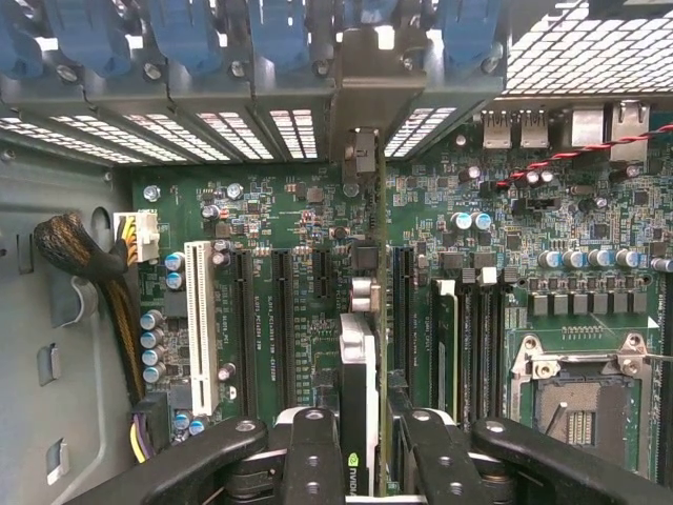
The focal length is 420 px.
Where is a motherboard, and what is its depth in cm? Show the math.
Position in the image: (524, 299)
Opposite edges: (139, 269), (662, 309)
Span in pixels = √((662 − 139)² + (309 − 269)²) = 525 px
Real span ≈ 27.4 cm
Distance from the camera = focal length × real span ÷ span in pixels = 420 × 27.4 ÷ 525 = 21.9 cm
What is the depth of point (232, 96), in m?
0.10
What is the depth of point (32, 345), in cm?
14.7
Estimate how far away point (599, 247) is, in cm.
21.3
